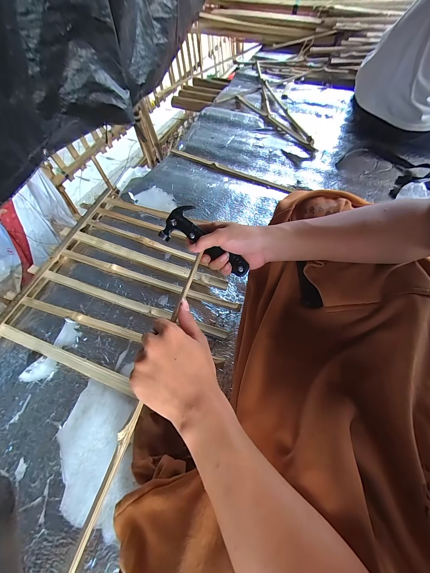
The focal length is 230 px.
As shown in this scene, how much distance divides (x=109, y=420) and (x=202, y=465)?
0.277 m

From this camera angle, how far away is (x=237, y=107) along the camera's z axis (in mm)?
982

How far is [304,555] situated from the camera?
0.175 m

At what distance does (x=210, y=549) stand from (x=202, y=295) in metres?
0.395

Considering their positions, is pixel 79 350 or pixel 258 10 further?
pixel 258 10

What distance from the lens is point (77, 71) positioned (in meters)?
0.852

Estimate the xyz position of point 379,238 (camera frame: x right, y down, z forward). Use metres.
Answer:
(0.233, -0.069, 0.331)

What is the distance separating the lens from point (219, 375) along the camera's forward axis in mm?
477

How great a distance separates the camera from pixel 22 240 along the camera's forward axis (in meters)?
0.901

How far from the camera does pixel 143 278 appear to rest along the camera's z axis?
56.7 cm

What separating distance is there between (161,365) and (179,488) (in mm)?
125

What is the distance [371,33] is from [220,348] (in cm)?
164.6

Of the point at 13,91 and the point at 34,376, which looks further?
the point at 13,91

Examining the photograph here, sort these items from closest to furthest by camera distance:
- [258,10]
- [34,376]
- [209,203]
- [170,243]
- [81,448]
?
[81,448] < [34,376] < [170,243] < [209,203] < [258,10]

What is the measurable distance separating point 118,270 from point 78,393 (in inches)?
10.98

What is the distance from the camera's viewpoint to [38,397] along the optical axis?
0.438m

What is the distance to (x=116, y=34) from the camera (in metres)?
0.864

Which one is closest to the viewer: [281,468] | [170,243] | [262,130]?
[281,468]

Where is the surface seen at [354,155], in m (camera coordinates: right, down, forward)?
(0.477, -0.447, 0.798)

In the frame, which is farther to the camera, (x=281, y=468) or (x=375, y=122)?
(x=375, y=122)

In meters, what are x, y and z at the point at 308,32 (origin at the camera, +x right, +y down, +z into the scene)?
(0.498, -1.359, 1.249)

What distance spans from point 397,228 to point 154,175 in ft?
2.348

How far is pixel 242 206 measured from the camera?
0.697m
